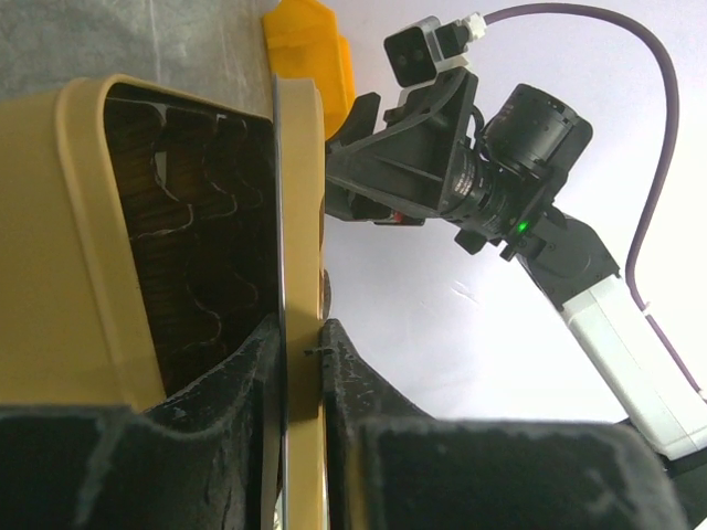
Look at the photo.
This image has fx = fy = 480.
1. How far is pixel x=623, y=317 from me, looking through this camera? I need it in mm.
391 millimetres
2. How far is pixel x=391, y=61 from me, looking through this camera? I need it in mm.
380 millimetres
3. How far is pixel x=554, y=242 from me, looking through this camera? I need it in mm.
378 millimetres
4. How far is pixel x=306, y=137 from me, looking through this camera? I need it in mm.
119 millimetres
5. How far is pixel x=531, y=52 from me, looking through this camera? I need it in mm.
609 millimetres
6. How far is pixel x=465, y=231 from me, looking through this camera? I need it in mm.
425 millimetres
